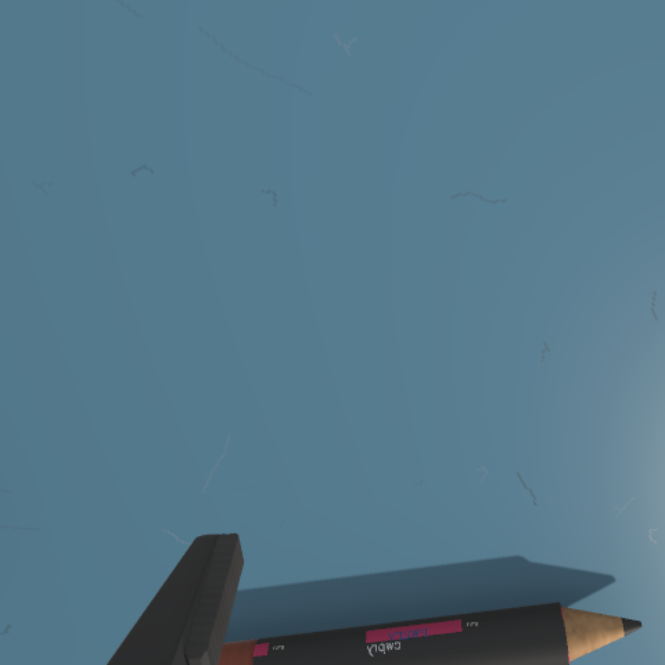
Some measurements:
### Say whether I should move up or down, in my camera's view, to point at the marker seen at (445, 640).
down

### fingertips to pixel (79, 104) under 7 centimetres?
no

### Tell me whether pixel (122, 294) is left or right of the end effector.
left

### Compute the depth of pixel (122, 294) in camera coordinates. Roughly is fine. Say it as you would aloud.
eighteen centimetres

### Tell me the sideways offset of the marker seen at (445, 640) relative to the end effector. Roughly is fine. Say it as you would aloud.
one centimetre to the left

